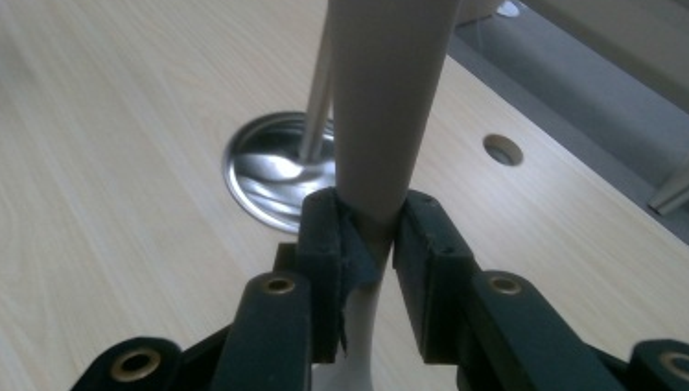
Tell me the distance from the viewpoint to the surface at (x=268, y=4). In mm, please.
Answer: 521
How far off is the surface at (x=268, y=4) from the surface at (x=155, y=238) in mm?
Answer: 364
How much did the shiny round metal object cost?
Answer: Can't tell from the photo.
how much farther is the surface at (x=634, y=316) compared to the surface at (x=155, y=238)
In mm, please.
Answer: 81
I want to know how far the spot at (x=385, y=93) is from the camera. In mm, please.
Answer: 72
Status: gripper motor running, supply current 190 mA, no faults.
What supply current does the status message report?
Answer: 190 mA
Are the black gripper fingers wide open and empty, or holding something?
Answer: The gripper fingers are holding a pale, rod-like object.
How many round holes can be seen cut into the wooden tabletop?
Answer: There is one round hole in the tabletop.
